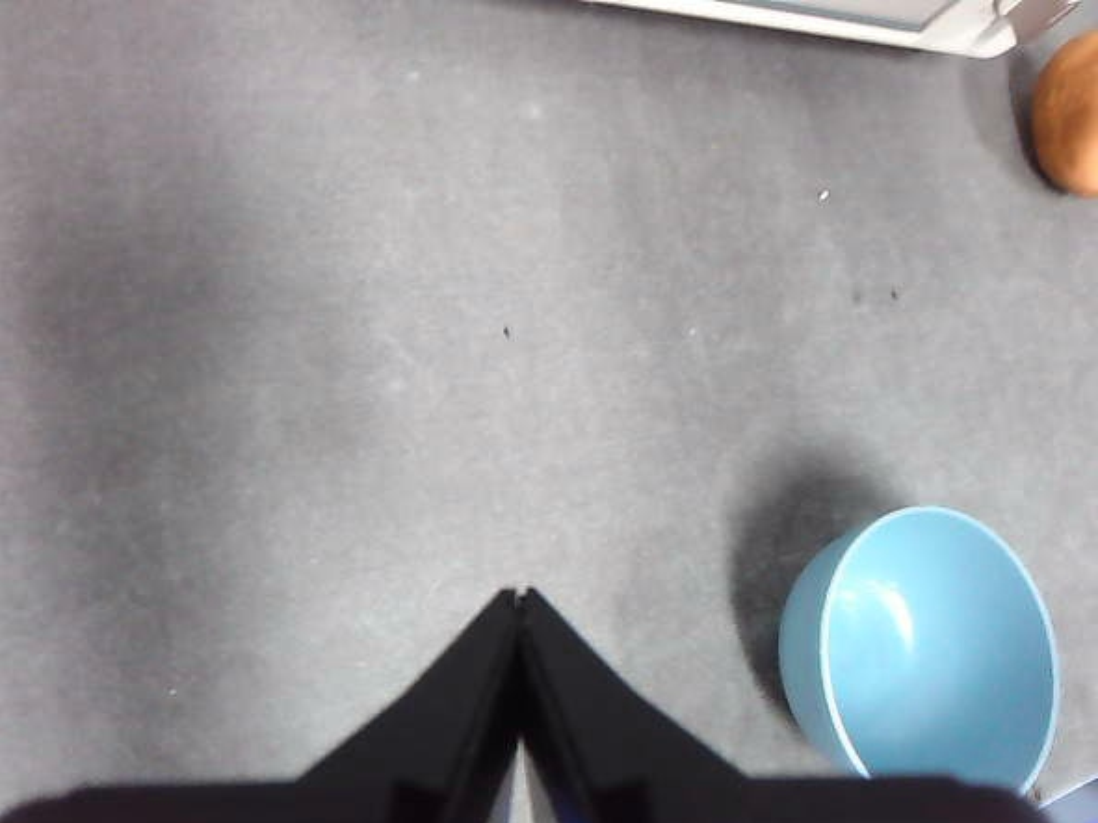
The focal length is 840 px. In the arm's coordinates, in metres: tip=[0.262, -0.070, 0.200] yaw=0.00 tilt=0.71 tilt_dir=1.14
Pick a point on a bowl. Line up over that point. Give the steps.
Bowl: pixel (922, 647)
Spot straight below the gripper: (339, 671)
Offset right in the image: about 0.251 m
Offset up in the image: about 0.010 m
Image right, in the arm's axes = (cos(yaw), sin(yaw)) = (cos(0.00), sin(0.00)) = (1.000, 0.000)
Image up, in the arm's axes = (-sin(yaw), cos(yaw)) = (0.000, 1.000)
Move = offset right * image right + offset up * image up = 0.251 * (1.000, 0.000) + 0.010 * (0.000, 1.000) = (0.251, 0.010) m
Target = tip + move = (0.262, -0.070) + (0.251, 0.010) = (0.513, -0.060) m
Length of the move = sqrt(0.251^2 + 0.010^2) = 0.251 m
Lined up already (within 0.02 m)? 0.251 >= 0.02, so no
